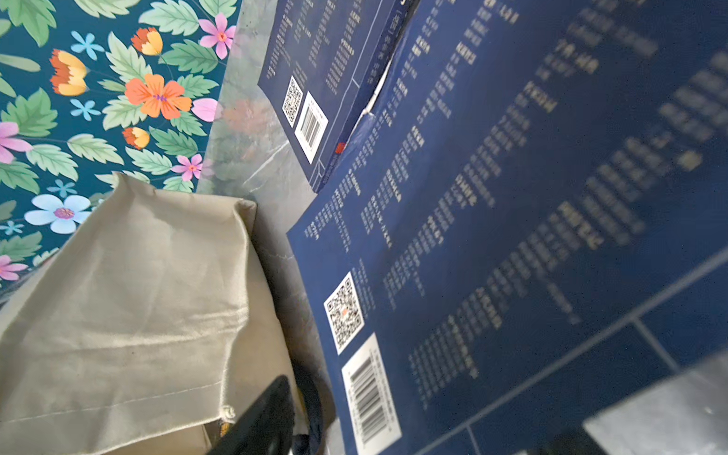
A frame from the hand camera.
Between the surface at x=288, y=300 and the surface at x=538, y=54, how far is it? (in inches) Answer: ~11.7 in
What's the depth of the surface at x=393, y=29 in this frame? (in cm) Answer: ~13.4 cm
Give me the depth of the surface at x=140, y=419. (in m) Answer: ~0.222 m
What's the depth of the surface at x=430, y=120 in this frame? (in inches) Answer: ~4.7 in
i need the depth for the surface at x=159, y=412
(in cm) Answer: ~22.5 cm
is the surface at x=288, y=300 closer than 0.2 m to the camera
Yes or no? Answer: no
